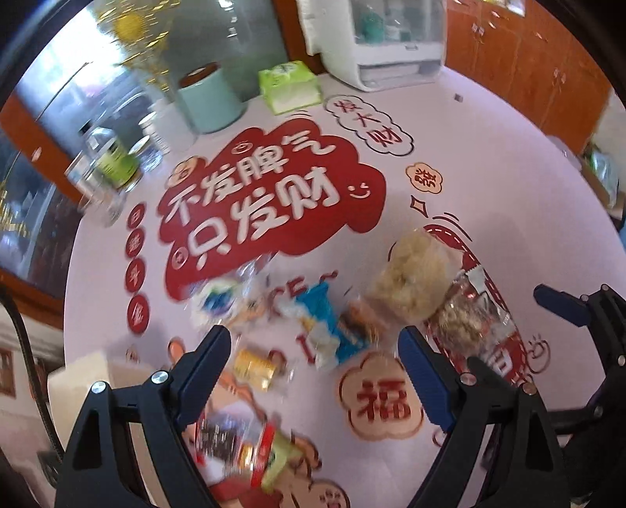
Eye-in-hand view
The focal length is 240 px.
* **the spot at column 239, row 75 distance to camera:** 40.5 cm
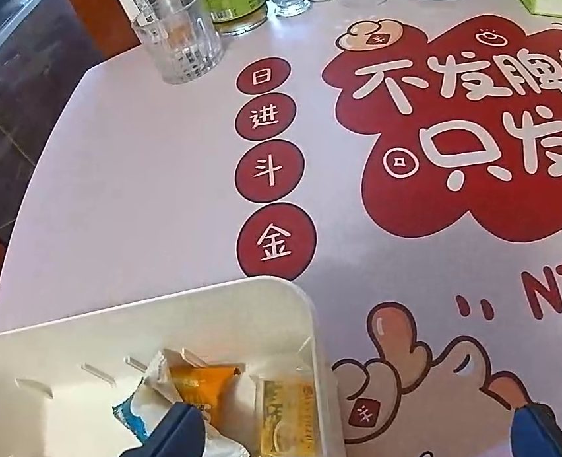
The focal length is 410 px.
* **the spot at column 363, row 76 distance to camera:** 34.5 cm
